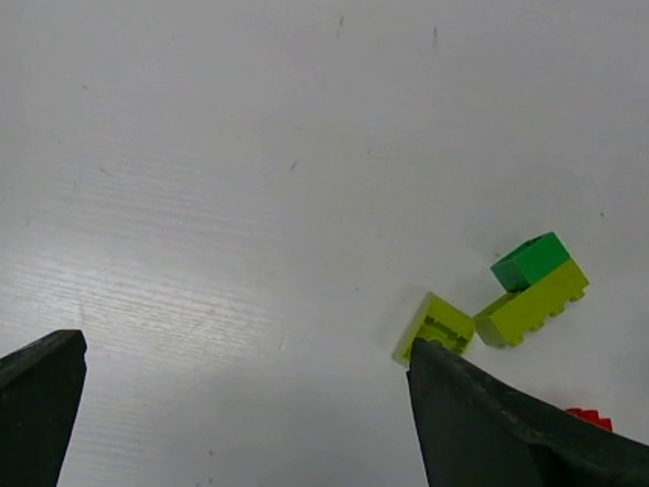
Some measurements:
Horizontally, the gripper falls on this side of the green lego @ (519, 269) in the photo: left
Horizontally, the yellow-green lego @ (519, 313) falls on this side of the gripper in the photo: right
